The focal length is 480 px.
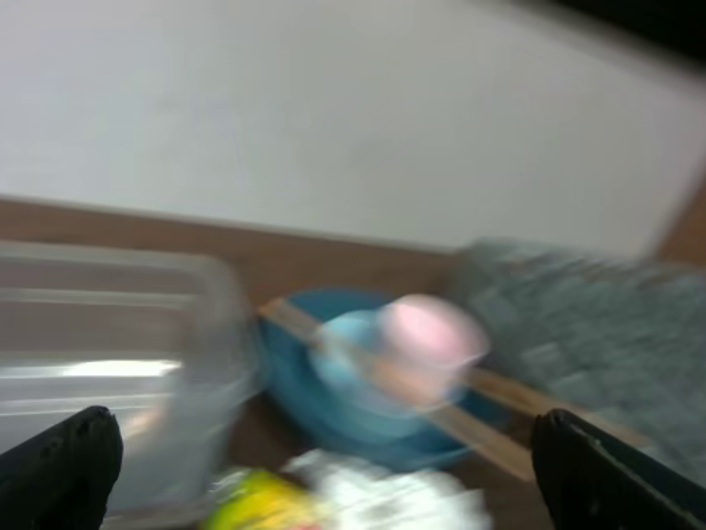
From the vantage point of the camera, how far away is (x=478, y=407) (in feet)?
1.283

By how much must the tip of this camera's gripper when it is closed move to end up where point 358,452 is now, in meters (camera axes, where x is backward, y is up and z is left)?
(-0.229, -0.093, -0.010)

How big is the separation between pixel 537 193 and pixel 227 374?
0.675 m

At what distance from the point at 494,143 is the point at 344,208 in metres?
0.251

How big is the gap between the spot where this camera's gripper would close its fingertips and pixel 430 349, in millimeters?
259

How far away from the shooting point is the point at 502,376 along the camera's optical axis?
50.5 centimetres

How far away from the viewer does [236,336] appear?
30.1 cm

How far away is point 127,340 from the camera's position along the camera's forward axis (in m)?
0.330

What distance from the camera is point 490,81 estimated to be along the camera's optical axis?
678mm

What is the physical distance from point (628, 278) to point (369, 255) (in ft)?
1.299

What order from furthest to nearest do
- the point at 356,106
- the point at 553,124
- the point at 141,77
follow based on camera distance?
1. the point at 553,124
2. the point at 356,106
3. the point at 141,77

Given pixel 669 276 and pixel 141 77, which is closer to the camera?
pixel 141 77

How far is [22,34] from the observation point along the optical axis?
45.5 cm

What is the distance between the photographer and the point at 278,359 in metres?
0.374

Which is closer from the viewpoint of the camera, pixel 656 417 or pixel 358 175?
pixel 656 417

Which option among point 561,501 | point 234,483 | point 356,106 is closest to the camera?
point 561,501

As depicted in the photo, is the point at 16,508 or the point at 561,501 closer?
the point at 16,508

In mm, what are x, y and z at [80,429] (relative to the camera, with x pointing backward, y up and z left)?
(-80, -28, 47)

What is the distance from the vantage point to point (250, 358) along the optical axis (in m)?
0.267

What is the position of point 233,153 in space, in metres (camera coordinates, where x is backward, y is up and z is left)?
(-0.595, 0.140, 0.152)

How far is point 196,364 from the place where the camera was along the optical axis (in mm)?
342

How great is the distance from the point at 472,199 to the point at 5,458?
759 mm

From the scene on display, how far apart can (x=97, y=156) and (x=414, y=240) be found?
0.467 metres

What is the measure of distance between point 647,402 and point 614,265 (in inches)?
10.65

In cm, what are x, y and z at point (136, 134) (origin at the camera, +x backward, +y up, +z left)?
(-54.1, 15.2, 25.3)

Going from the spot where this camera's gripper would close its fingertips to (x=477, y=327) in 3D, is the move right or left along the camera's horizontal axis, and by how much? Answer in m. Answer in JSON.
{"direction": "right", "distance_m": 0.146}

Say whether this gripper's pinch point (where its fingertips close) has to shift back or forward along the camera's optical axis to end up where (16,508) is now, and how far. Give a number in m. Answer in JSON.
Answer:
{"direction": "back", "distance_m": 0.033}
